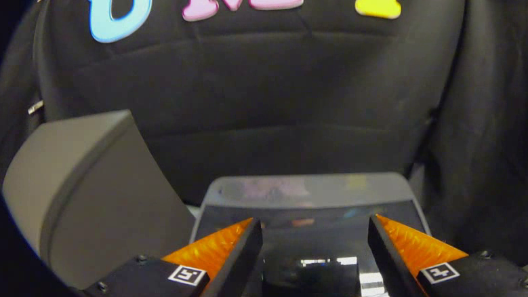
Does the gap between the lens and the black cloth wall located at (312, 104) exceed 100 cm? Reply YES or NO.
NO
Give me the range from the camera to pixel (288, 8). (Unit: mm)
492 mm
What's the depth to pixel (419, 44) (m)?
0.510 m
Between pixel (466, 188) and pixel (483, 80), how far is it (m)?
0.476 m
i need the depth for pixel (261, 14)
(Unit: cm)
51.0 cm
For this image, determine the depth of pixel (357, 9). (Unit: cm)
47.2 cm
